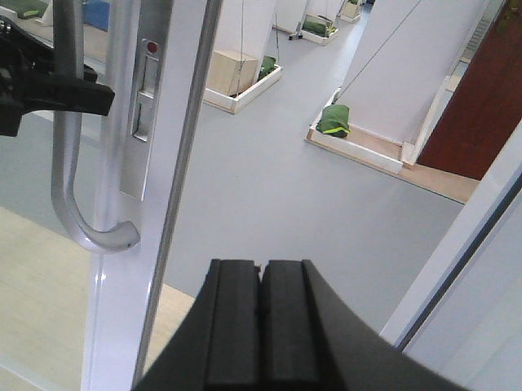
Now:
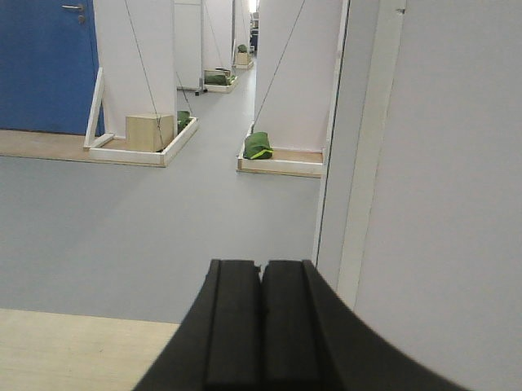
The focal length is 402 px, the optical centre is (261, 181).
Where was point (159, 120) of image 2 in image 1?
[242, 63]
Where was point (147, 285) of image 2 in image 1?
[177, 243]
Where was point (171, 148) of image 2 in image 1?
[246, 96]
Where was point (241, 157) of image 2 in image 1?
[313, 128]
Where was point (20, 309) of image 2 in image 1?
[52, 228]
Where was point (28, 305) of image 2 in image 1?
[61, 227]
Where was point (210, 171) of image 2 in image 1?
[277, 132]
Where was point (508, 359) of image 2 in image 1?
out of view
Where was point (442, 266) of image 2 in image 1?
out of view
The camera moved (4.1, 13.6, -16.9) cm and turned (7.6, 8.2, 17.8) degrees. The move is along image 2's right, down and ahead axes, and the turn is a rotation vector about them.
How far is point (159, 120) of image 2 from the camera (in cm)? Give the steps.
Match in image 1: (242, 63)
Lens distortion: small
Corrected for the turn = (242, 63) rotated by (-7.6, -8.2, -17.8) degrees = (159, 136)
Parallax in y = 136 - 120 = 16 px
Pixels from centre = 136 - 181 = -45 px
Depth = (focal length * move down - pixels from centre * move ahead) / parallax = (402 * 13.6 - (-45) * (-16.9)) / 16 = (5467.2 - 760.5) / 16 = 4706.7 / 16 = 294.2 cm
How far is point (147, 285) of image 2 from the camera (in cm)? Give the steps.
Match in image 1: (177, 243)
Lens distortion: small
Corrected for the turn = (177, 243) rotated by (-7.6, -8.2, -17.8) degrees = (145, 336)
Parallax in y = 336 - 285 = 51 px
Pixels from centre = 336 - 181 = 155 px
Depth = (focal length * move down - pixels from centre * move ahead) / parallax = (402 * 13.6 - 155 * (-16.9)) / 51 = (5467.2 - (-2619.5)) / 51 = 8086.7 / 51 = 158.6 cm
